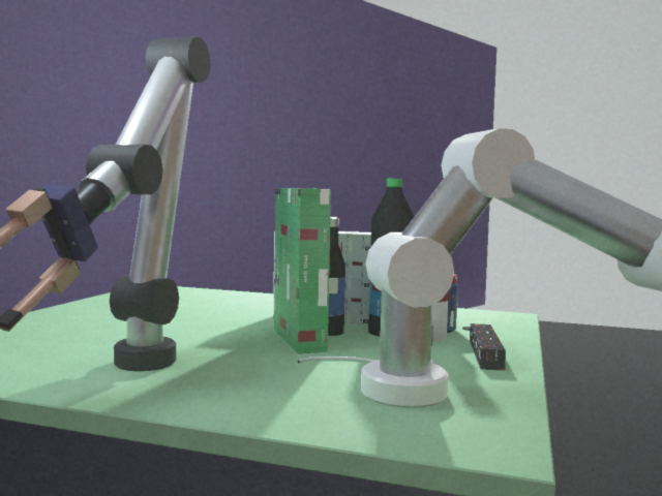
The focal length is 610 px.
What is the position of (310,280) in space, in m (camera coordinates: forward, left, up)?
(1.066, 0.035, -0.057)

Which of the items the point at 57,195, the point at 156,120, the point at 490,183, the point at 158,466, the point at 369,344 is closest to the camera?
the point at 57,195

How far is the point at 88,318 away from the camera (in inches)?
51.82

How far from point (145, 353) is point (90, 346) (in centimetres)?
20.1

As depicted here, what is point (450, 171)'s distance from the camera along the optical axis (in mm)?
864

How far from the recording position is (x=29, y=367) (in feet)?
3.16

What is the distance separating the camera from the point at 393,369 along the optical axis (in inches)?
33.15

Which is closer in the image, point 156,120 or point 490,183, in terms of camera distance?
point 490,183

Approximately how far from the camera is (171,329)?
1.24 m

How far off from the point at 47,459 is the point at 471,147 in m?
2.36

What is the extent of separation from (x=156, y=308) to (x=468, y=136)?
533 mm

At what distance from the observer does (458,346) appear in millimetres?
1146

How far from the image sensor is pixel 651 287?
80.5 centimetres

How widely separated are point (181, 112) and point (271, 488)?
1.70m

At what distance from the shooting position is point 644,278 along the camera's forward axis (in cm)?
79.0

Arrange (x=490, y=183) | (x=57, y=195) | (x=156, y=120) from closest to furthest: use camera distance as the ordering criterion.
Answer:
(x=57, y=195)
(x=490, y=183)
(x=156, y=120)

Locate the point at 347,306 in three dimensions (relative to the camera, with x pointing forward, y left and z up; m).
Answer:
(1.324, -0.035, -0.126)

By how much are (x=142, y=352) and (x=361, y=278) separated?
0.52m

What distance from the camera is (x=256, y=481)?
7.702ft

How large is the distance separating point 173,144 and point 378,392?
0.52 m

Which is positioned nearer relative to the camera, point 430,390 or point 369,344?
point 430,390

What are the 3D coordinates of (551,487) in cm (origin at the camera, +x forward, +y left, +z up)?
(61.6, -22.1, -24.0)

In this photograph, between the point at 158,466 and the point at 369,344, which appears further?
the point at 158,466
